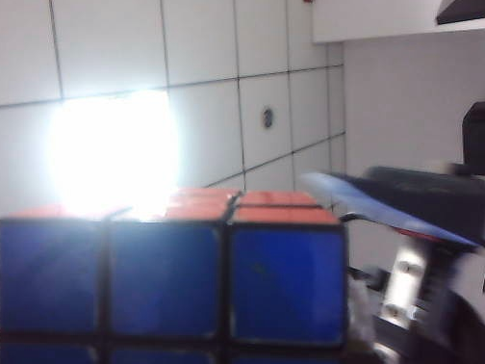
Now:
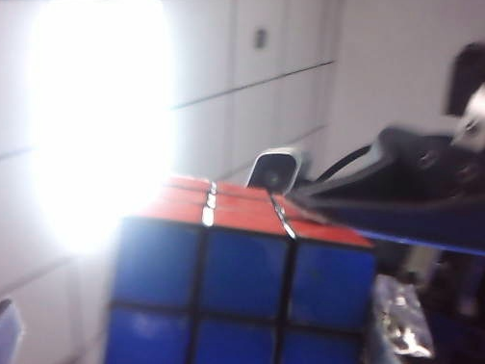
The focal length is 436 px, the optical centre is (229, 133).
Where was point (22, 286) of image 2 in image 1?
out of view
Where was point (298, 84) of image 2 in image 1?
[311, 158]
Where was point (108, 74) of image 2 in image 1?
[120, 166]
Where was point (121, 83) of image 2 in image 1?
[134, 173]
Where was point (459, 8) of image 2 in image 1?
[458, 71]
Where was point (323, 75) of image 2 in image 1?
[335, 148]
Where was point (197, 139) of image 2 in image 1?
hidden
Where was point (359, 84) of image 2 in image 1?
[372, 153]
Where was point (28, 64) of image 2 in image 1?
[43, 164]
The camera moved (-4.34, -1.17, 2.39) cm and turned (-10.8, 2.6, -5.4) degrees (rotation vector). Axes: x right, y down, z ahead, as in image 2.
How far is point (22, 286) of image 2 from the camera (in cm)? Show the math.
Same point in image 1: out of view, so can't triangulate
Depth: about 185.4 cm
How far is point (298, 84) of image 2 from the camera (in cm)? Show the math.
Same point in image 1: (311, 158)
Lens distortion: small
With the camera's turn undone = (311, 158) rotated by (10.8, -2.6, 5.4) degrees = (292, 82)
Shift in x = 292 - 298 = -6 px, too small to triangulate
Depth: about 319.1 cm
